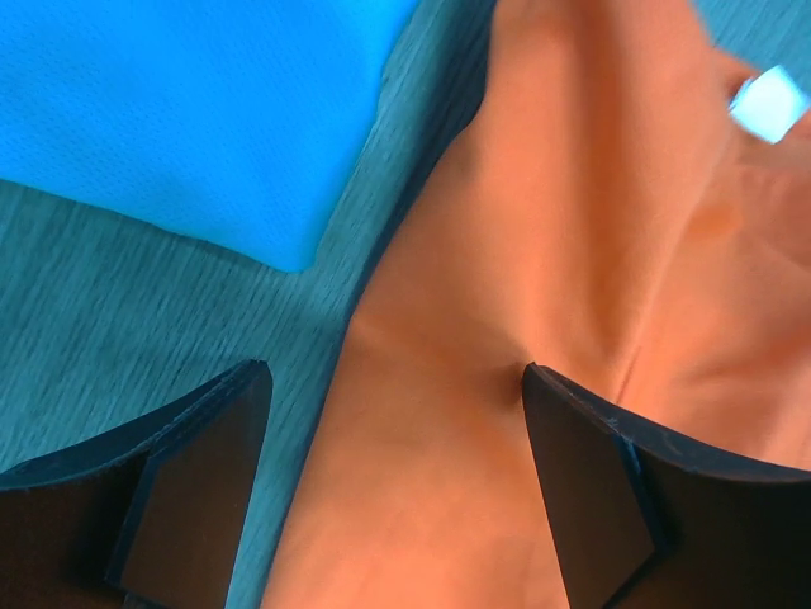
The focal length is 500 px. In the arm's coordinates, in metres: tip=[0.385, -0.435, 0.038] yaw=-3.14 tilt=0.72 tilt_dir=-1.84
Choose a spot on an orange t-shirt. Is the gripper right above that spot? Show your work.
Orange t-shirt: pixel (603, 234)
Going straight down, the gripper lands at: (392, 364)
Offset right in the image ≈ 0.051 m
Offset up in the image ≈ 0.041 m
Image right, in the arm's axes = (cos(yaw), sin(yaw)) = (cos(-3.14), sin(-3.14)) = (-1.000, -0.002)
Image up, in the arm's axes = (-sin(yaw), cos(yaw)) = (0.002, -1.000)
Move = offset right · image right + offset up · image up = 0.051 · (-1.000, -0.002) + 0.041 · (0.002, -1.000) = (-0.051, -0.041) m
Goal = tip + move = (0.385, -0.435) + (-0.051, -0.041) = (0.334, -0.476) m
Distance to move = √((-0.051)² + (-0.041)²) = 0.065 m
Lined up (within 0.02 m)? 0.065 ≥ 0.02, so no
